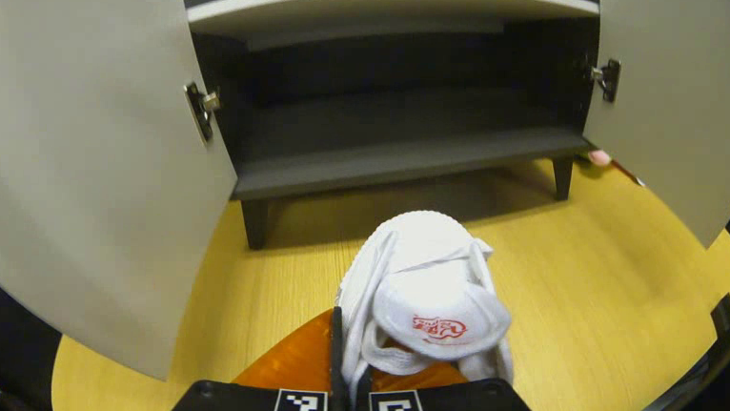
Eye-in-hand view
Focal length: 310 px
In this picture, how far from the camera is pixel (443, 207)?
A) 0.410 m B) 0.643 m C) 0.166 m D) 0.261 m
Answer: A
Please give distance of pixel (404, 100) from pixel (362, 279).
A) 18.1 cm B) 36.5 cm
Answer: B
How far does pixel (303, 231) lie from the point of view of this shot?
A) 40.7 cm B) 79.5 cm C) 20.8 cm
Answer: A
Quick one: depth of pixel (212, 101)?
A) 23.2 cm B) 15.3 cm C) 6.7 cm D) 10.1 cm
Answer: A
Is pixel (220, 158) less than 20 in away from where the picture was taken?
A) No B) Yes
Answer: B
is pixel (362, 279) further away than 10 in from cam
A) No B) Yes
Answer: A
